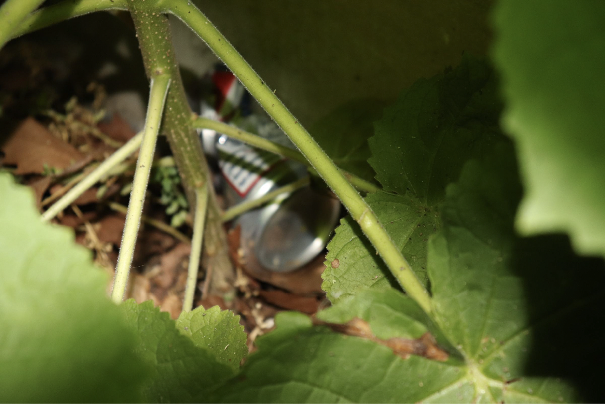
Prompt: Could you estimate how far the crushed can at (259, 177) is from the camera?
Options: 34.5 cm | 53.0 cm | 81.4 cm
Response: 34.5 cm

